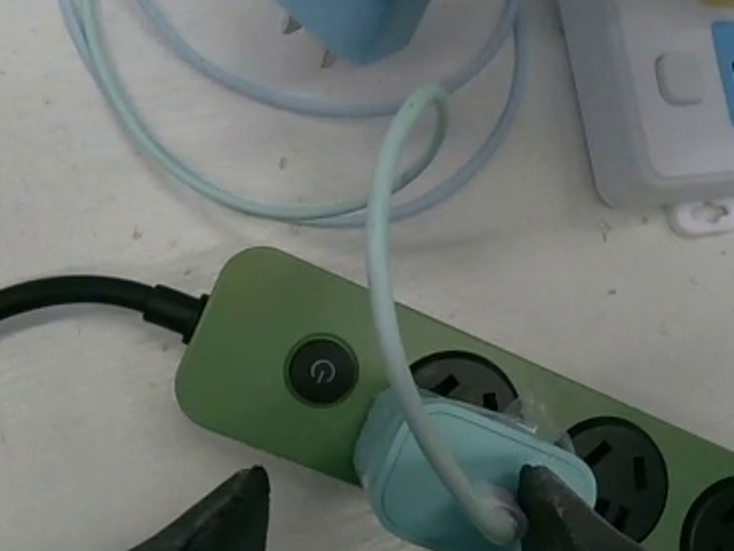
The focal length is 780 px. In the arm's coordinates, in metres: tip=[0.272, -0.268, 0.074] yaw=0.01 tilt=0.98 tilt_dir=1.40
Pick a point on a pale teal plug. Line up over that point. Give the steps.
Pale teal plug: at (456, 475)
Going straight down, the gripper lands at: (394, 480)
Gap right in the picture ≈ 0.007 m
Gap up in the picture ≈ 0.001 m
Picture right, in the arm's axes = (cos(yaw), sin(yaw)) = (cos(0.01), sin(0.01)) = (1.000, 0.010)
Picture up, in the arm's axes = (-sin(yaw), cos(yaw)) = (-0.010, 1.000)
Move = gap right × picture right + gap up × picture up = 0.007 × (1.000, 0.010) + 0.001 × (-0.010, 1.000) = (0.007, 0.001) m
Target = tip + move = (0.272, -0.268) + (0.007, 0.001) = (0.279, -0.267) m
Distance to move = √(0.007² + 0.001²) = 0.007 m
Already lined up (within 0.02 m)? 0.007 < 0.02, so yes
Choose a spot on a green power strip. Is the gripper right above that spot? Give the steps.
Green power strip: at (666, 495)
Going straight down, the gripper lands at: (394, 480)
Gap right in the picture ≈ 0.083 m
Gap up in the picture ≈ -0.007 m
Picture right, in the arm's axes = (cos(yaw), sin(yaw)) = (cos(0.01), sin(0.01)) = (1.000, 0.010)
Picture up, in the arm's axes = (-sin(yaw), cos(yaw)) = (-0.010, 1.000)
Move = gap right × picture right + gap up × picture up = 0.083 × (1.000, 0.010) + (-0.007) × (-0.010, 1.000) = (0.083, -0.006) m
Target = tip + move = (0.272, -0.268) + (0.083, -0.006) = (0.355, -0.274) m
Distance to move = √(0.083² + (-0.006)²) = 0.083 m
Lined up (within 0.02 m)? 0.083 ≥ 0.02, so no
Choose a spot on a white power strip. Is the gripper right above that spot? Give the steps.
White power strip: at (706, 85)
Going straight down, the gripper lands at: (394, 480)
Gap right in the picture ≈ 0.100 m
Gap up in the picture ≈ 0.110 m
Picture right, in the arm's axes = (cos(yaw), sin(yaw)) = (cos(0.01), sin(0.01)) = (1.000, 0.010)
Picture up, in the arm's axes = (-sin(yaw), cos(yaw)) = (-0.010, 1.000)
Move = gap right × picture right + gap up × picture up = 0.100 × (1.000, 0.010) + 0.110 × (-0.010, 1.000) = (0.099, 0.111) m
Target = tip + move = (0.272, -0.268) + (0.099, 0.111) = (0.371, -0.157) m
Distance to move = √(0.099² + 0.111²) = 0.149 m
Lined up (within 0.02 m)? 0.149 ≥ 0.02, so no
